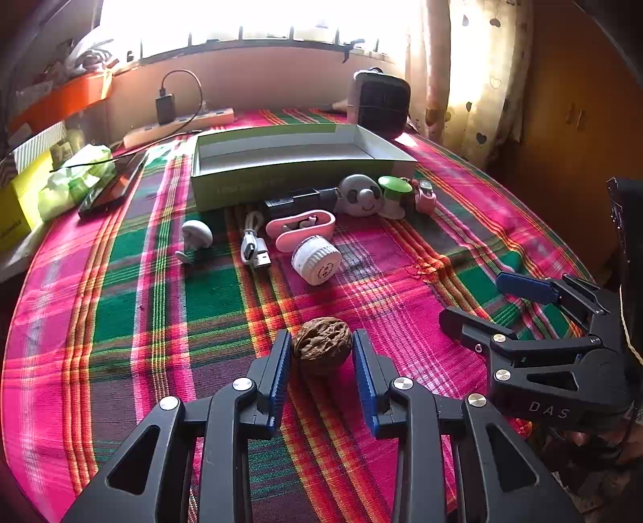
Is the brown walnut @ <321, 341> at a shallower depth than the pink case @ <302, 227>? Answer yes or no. yes
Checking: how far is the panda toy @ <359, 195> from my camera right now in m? 0.207
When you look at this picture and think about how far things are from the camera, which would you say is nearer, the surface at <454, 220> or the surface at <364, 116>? surface at <454, 220>
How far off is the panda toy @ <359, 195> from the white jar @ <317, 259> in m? 0.096
